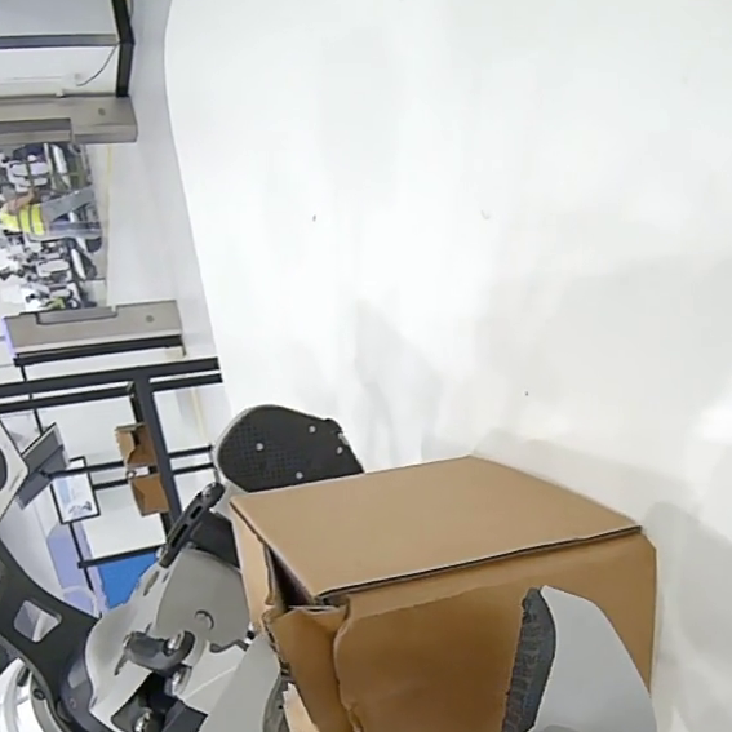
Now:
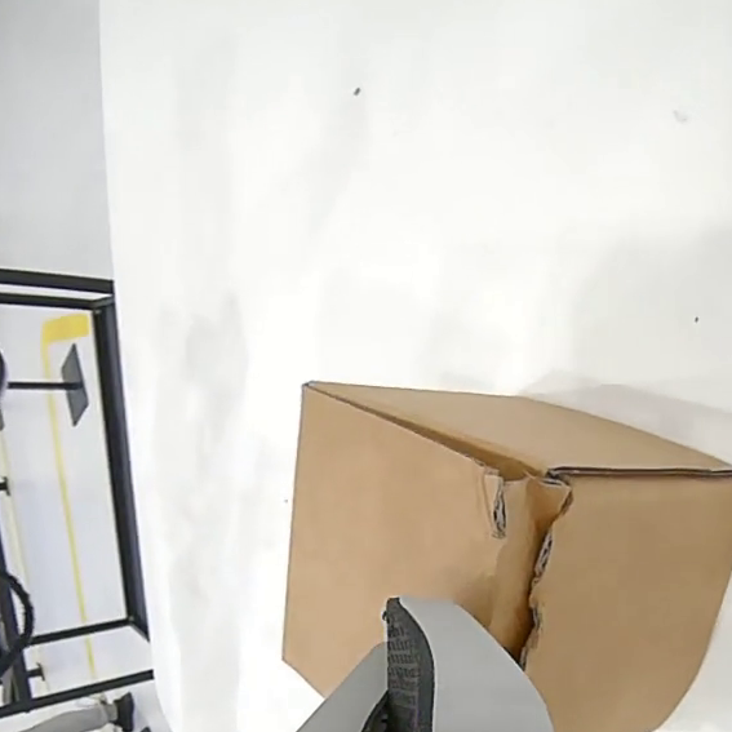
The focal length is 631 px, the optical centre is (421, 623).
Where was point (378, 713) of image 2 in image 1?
moved
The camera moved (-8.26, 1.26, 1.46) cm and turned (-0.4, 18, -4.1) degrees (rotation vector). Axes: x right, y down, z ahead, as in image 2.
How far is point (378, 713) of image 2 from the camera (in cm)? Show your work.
Same point in image 1: it moved, so can't triangulate
Depth by eye ≈ 11.4 cm
